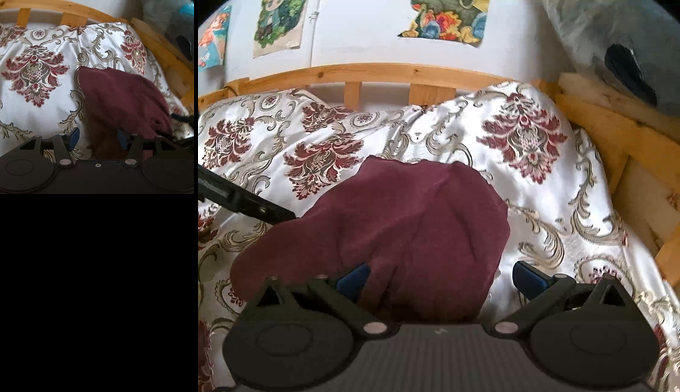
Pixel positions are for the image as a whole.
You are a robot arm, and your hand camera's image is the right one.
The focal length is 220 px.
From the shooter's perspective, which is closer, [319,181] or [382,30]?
[319,181]

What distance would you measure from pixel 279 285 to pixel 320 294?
2.0 cm

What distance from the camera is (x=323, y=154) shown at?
36.5cm

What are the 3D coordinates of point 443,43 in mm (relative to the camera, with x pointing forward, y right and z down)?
(504, 3, -466)

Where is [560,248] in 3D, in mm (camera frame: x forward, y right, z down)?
(218, 129, 44)

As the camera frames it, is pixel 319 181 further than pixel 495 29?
No

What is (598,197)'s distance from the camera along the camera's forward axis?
251 mm

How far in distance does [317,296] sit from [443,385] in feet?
0.192

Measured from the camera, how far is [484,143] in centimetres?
34.1

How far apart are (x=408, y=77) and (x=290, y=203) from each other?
42.1 cm

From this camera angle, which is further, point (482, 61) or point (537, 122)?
point (482, 61)

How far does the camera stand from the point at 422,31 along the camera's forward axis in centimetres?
48.6

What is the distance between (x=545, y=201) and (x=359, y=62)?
62.9cm

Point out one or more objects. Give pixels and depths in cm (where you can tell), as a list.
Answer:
- floral bedspread (544, 187): 31.1 cm
- wooden bed rail (378, 72): 49.7 cm
- maroon cloth (394, 223)

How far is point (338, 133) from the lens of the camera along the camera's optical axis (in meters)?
0.437

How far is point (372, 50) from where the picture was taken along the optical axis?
1.692 feet

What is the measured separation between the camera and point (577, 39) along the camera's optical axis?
0.257 m

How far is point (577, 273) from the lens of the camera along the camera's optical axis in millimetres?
178
